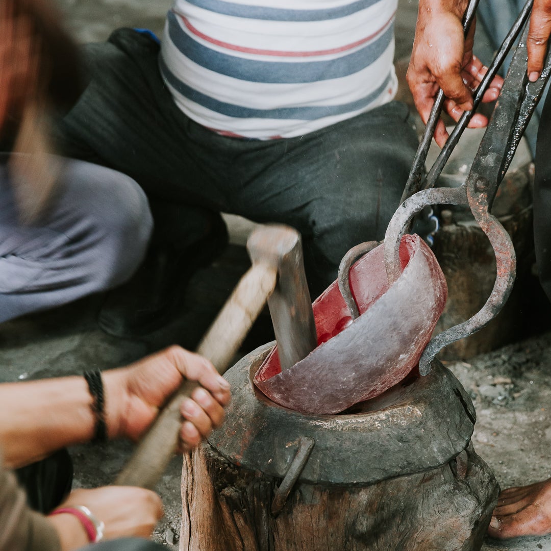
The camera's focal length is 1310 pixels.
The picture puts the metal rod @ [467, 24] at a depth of 1.83 m.
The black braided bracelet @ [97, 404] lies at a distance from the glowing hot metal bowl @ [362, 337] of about 0.37 m.
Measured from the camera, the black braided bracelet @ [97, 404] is 1.55 m away.
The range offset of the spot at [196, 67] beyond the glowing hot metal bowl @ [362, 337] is 0.54 m.
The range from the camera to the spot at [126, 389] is 1.58 m.
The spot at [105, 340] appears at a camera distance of 2.59 m.
